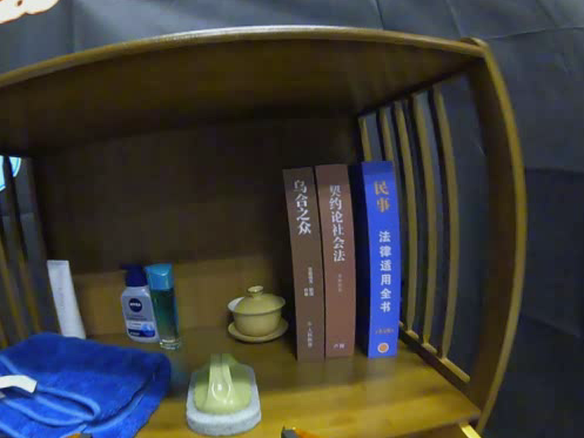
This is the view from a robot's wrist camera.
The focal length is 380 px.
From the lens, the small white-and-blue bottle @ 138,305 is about 52.6 centimetres away.
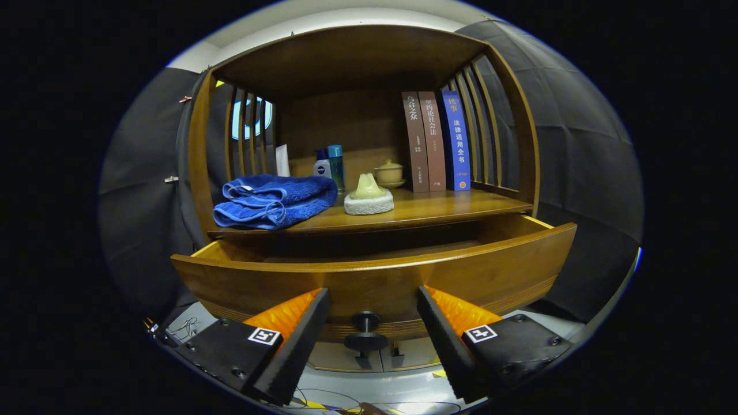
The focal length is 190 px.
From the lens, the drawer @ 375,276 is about 12.9 centimetres away.
